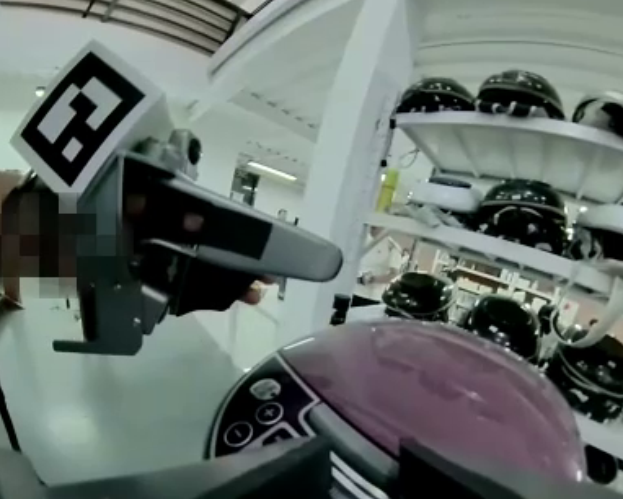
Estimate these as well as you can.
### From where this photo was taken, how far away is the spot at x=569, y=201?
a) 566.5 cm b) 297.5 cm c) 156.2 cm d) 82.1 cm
d) 82.1 cm

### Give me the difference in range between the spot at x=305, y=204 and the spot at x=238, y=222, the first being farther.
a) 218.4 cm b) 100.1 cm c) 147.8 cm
b) 100.1 cm

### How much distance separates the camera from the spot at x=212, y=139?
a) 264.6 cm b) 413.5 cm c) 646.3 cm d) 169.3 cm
b) 413.5 cm

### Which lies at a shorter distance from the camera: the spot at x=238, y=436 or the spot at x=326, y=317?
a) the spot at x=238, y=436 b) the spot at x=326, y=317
a) the spot at x=238, y=436

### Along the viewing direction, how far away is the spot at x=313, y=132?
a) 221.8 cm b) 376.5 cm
b) 376.5 cm

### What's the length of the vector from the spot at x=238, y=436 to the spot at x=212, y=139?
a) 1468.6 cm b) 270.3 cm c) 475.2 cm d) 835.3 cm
c) 475.2 cm

